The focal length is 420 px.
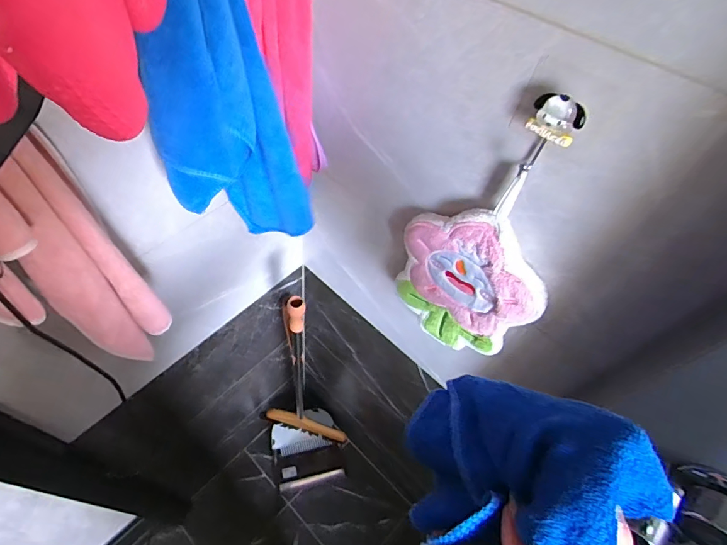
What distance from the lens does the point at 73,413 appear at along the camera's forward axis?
0.644m

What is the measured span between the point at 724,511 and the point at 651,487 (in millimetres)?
219

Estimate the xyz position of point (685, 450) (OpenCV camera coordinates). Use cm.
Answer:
(40.4, 22.6, 58.1)

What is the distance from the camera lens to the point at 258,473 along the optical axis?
1424 millimetres

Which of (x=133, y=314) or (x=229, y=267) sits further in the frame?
(x=229, y=267)

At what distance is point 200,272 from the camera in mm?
645

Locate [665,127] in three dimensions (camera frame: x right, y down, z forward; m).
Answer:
(0.212, -0.103, 0.324)

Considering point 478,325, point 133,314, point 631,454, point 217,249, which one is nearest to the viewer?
point 631,454

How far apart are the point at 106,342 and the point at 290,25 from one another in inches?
15.06

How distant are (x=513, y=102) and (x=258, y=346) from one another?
2.647 ft

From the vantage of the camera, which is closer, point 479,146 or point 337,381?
point 479,146

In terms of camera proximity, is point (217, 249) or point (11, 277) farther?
point (217, 249)

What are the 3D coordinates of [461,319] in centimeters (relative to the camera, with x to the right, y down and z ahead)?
(13.0, 6.4, 59.0)

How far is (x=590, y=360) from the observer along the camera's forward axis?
1.641 ft

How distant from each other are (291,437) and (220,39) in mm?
1317

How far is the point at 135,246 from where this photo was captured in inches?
19.98

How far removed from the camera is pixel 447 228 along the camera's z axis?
1.649 ft

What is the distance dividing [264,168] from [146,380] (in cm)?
48.8

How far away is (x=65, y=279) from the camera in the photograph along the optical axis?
35.2cm

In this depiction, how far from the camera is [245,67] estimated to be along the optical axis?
1.155ft

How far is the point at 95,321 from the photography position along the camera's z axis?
0.398 metres

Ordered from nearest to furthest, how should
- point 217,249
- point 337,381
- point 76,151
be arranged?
point 76,151 < point 217,249 < point 337,381

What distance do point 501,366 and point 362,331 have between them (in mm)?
464
